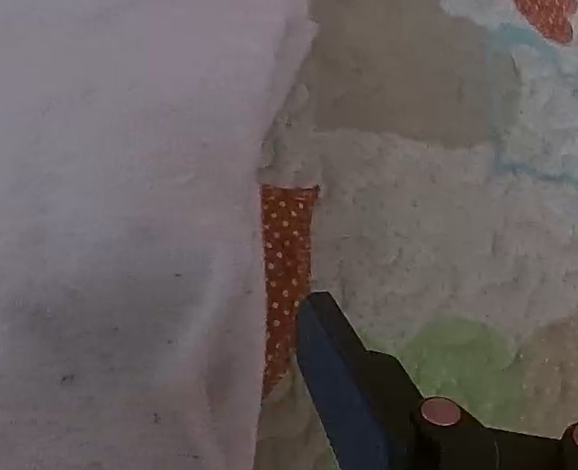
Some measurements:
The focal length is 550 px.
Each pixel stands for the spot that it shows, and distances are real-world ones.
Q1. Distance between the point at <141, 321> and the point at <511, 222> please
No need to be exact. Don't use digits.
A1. Six inches.

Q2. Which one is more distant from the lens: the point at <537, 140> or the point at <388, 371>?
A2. The point at <537, 140>.

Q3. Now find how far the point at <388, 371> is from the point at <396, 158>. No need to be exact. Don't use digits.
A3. Six inches.

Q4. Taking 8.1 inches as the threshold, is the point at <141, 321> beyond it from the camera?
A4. No.

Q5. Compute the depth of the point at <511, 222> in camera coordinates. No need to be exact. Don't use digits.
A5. Nine inches.

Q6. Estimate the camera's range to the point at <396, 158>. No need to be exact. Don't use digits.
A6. Nine inches.

